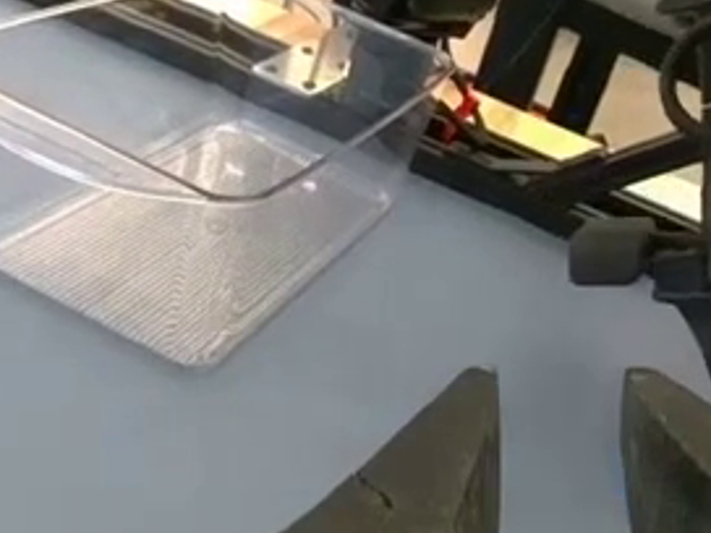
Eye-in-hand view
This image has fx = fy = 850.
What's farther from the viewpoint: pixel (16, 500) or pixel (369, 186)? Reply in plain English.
Looks like pixel (369, 186).
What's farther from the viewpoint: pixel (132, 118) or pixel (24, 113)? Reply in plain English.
Looks like pixel (132, 118).
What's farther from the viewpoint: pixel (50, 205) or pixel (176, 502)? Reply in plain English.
Looks like pixel (50, 205).
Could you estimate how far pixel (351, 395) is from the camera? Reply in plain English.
The camera is 407 mm from pixel (351, 395).
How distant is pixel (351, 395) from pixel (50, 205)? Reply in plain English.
I'd say 177 mm.
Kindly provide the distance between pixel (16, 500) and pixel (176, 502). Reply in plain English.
56 mm
